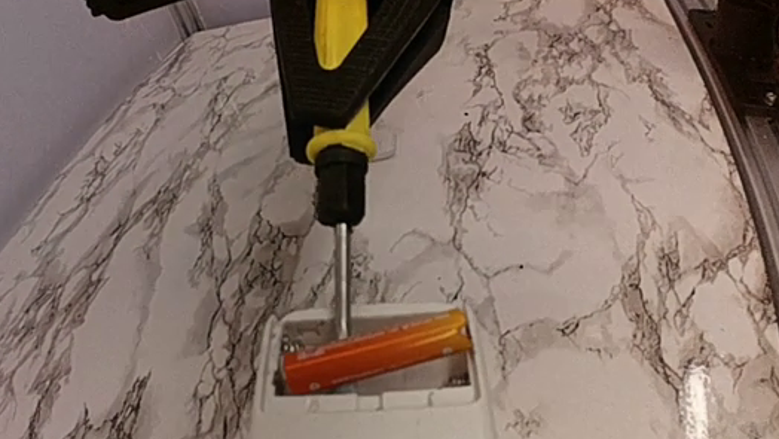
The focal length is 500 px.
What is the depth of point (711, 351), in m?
0.223
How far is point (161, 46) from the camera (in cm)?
71.6
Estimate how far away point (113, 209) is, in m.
0.452
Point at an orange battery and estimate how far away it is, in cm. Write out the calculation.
Location: (338, 363)
Edge pixels: (286, 377), (466, 331)
Size in the image = sqrt((466 - 286)**2 + (377 - 331)**2) = 186 px
Physical size ~ 4.3 cm
Depth = focal length * physical size / size in the image = 500 * 4.3 / 186 = 11.6 cm
